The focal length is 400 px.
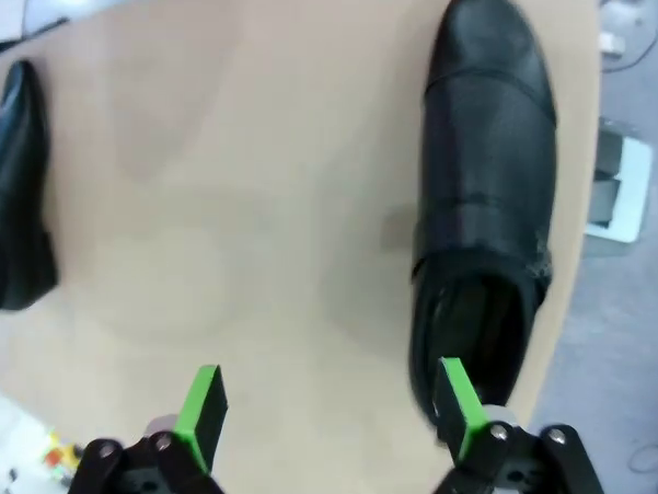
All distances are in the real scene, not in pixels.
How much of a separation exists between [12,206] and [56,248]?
0.083m

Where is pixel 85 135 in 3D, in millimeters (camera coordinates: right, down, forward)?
(-238, -111, 330)

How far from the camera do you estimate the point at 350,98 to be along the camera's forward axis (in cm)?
26.3

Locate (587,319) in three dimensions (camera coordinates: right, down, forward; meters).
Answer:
(0.837, 0.228, 1.086)

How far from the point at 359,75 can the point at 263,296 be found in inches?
7.42

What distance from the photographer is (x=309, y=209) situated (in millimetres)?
293

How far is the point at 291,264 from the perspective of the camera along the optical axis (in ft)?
1.015

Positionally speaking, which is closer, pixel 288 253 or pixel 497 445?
pixel 497 445

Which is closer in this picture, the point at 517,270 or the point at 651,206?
the point at 517,270

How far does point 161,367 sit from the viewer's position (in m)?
0.385

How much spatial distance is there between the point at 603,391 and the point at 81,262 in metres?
1.554

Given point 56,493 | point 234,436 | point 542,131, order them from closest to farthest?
point 542,131 < point 234,436 < point 56,493

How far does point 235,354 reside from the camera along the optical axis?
0.350m

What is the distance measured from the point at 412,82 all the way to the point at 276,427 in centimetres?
33.0

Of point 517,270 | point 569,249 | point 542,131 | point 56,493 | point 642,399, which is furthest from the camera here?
point 642,399

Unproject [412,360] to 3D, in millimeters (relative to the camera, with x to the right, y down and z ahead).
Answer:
(48, 66, 221)

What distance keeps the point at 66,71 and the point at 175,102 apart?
0.156 meters

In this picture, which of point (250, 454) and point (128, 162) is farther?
point (250, 454)

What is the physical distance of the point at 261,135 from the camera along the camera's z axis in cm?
28.7

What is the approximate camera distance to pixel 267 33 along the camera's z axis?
263 millimetres

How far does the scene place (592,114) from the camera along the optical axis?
22.0 centimetres

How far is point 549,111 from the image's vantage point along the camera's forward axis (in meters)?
0.205

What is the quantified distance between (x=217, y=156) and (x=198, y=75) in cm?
6.9
